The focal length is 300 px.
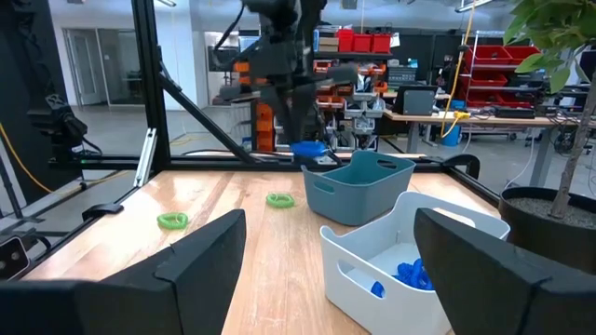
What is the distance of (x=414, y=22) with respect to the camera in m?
4.622

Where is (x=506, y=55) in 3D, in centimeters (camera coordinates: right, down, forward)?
(257.2, -141.0, 366.1)

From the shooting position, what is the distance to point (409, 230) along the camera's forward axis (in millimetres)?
433

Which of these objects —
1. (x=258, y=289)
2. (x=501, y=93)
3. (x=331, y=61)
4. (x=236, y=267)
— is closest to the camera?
(x=236, y=267)

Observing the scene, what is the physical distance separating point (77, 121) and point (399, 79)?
141.20 inches

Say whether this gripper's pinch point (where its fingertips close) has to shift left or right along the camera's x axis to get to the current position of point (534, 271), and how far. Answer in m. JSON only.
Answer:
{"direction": "right", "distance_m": 0.038}

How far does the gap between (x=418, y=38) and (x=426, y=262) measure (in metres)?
4.580

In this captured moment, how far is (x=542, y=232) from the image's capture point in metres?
0.311

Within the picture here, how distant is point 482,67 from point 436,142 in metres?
1.054

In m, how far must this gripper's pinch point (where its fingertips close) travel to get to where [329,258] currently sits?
0.221

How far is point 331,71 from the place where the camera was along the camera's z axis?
37.0cm

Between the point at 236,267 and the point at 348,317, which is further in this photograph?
the point at 348,317

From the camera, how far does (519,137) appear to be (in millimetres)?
4440

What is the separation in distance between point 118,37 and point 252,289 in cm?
534.9

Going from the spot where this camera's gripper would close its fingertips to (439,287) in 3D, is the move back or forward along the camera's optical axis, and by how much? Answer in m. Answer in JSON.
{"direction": "back", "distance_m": 0.019}

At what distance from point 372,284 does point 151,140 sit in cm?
59.0

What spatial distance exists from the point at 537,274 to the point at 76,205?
10.048 ft

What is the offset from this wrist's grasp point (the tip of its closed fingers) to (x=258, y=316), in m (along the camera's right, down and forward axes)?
(-0.053, 0.135, 0.198)

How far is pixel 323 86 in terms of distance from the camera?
1.265ft

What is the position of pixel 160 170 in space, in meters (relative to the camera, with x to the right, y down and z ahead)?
(-0.344, 0.005, 0.740)

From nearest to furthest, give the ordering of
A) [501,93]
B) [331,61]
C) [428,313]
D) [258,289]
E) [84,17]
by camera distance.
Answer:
[428,313] → [258,289] → [331,61] → [501,93] → [84,17]

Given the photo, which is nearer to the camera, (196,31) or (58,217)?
(58,217)

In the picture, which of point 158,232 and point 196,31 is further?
point 196,31

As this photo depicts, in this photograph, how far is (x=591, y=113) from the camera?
349 millimetres

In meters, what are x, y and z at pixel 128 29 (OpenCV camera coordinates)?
(-2.563, -2.094, 4.424)

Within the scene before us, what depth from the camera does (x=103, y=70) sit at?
453.8 centimetres

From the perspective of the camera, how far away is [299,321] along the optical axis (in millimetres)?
302
